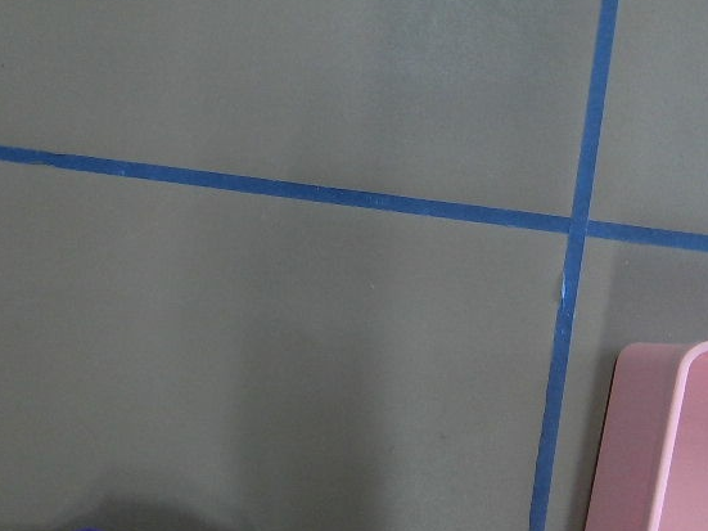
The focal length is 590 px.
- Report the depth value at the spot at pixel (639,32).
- Approx. 358 mm
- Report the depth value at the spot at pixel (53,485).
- Approx. 383 mm
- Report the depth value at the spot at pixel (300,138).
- Approx. 375 mm
